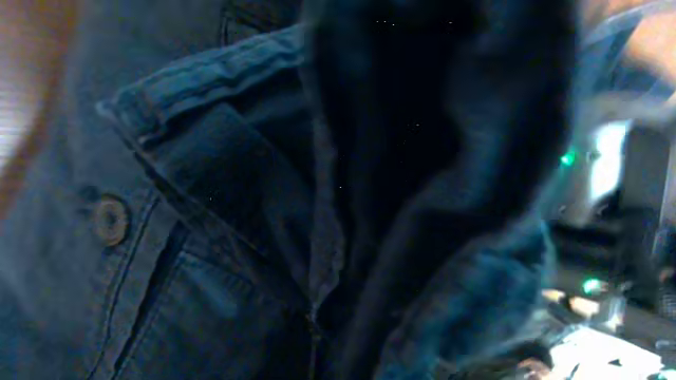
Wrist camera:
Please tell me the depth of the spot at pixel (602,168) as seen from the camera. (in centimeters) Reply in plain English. The spot at pixel (602,168) is at a depth of 16.0 centimeters.
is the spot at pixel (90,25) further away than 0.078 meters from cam Yes
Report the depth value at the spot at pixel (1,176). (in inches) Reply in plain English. In this image, the depth of the spot at pixel (1,176) is roughly 6.5 inches.
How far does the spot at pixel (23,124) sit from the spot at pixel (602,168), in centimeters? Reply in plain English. Between the spot at pixel (602,168) and the spot at pixel (23,124), the distance is 27.5 centimeters.
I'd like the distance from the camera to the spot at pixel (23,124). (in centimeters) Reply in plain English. The distance from the camera to the spot at pixel (23,124) is 16.1 centimeters.
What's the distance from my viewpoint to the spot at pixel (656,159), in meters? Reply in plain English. In this image, the depth of the spot at pixel (656,159) is roughly 0.162 meters.
